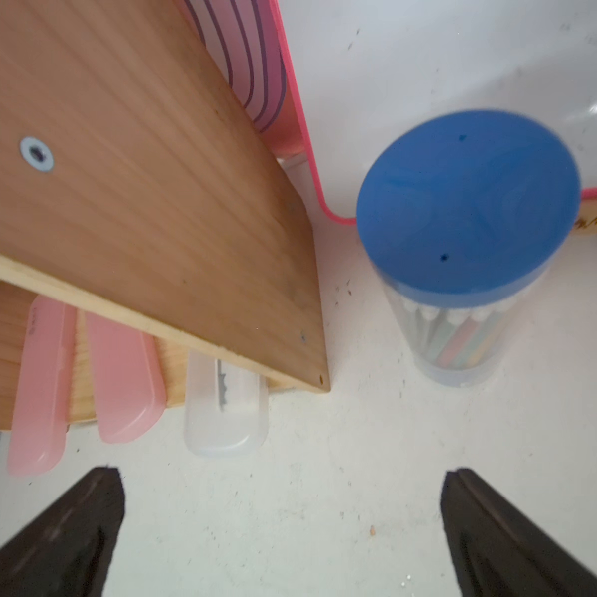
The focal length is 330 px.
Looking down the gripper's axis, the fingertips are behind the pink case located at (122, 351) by 22.9 centimetres.
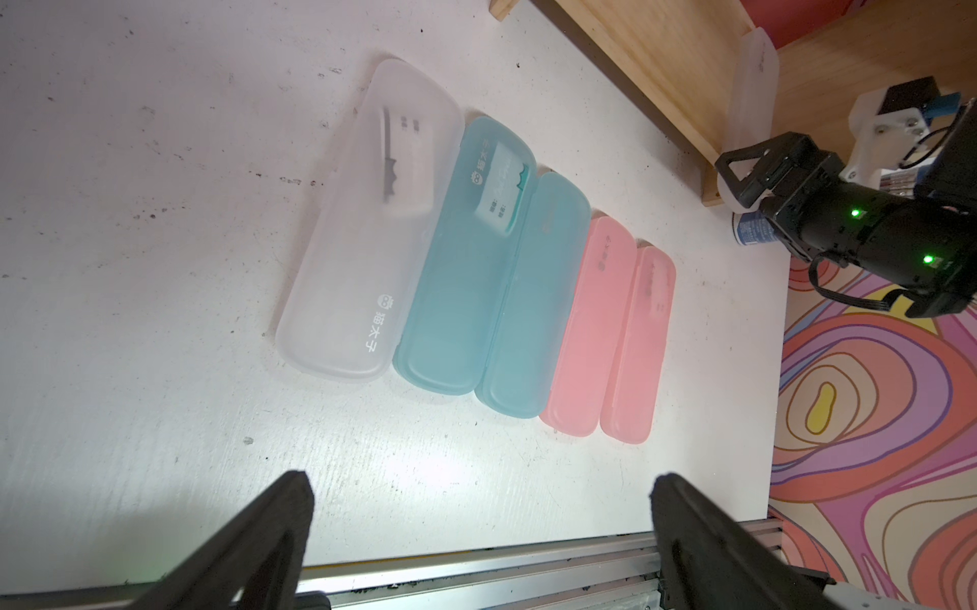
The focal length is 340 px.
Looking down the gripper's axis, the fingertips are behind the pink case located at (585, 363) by 23.1 centimetres.
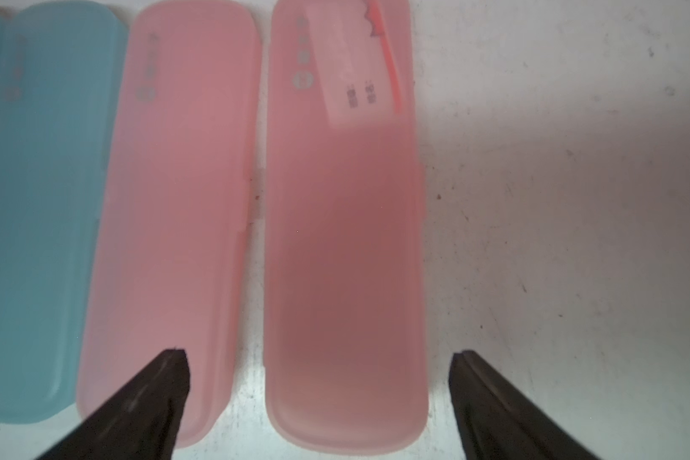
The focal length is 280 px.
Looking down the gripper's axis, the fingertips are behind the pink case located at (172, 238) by 6.4 centimetres.
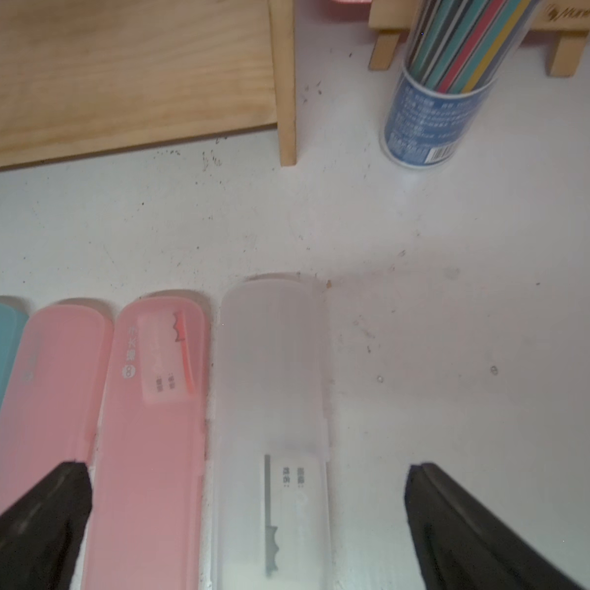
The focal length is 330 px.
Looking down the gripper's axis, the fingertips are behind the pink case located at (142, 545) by 6.8 centimetres.
